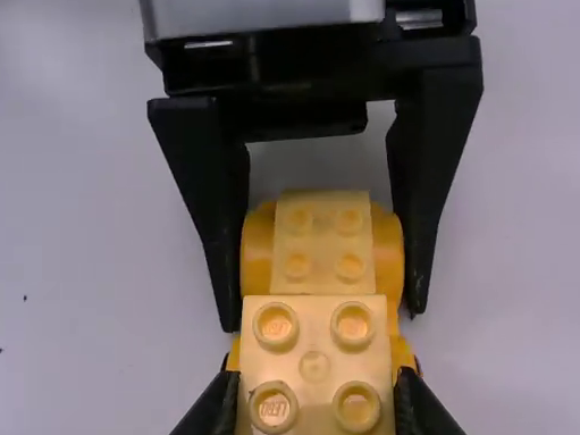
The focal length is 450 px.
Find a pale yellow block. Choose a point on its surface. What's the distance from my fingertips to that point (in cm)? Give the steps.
Where the fingertips would meet: pixel (319, 395), depth ≈ 9.5 cm
Pale yellow block: pixel (316, 417), depth ≈ 8.4 cm
Forward = object depth − fingertip depth = 8.4 − 9.5 = -1.1 cm
Right of the fingertips ≈ -0.1 cm
Down from the fingertips ≈ 0.0 cm
Total distance = √(forward² + right² + down²) = √((-1.1)² + (-0.1)² + 0.0²) = 1.1 cm
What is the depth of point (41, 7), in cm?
27.3
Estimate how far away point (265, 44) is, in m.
0.124
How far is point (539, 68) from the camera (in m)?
0.243
